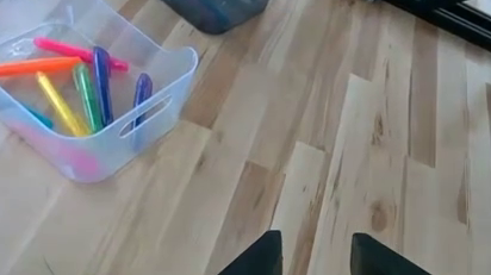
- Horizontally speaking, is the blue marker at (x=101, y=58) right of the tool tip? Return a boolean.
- false
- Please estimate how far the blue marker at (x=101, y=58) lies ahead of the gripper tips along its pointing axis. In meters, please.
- The blue marker at (x=101, y=58): 0.301 m.
